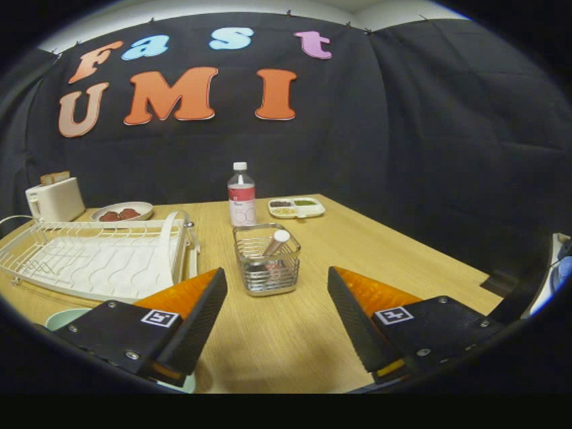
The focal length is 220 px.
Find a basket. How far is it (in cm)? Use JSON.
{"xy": [271, 273], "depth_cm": 25.2}
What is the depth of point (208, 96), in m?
0.666
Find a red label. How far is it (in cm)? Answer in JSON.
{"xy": [238, 193], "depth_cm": 46.7}
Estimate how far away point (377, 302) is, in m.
0.088
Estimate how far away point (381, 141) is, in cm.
83.1
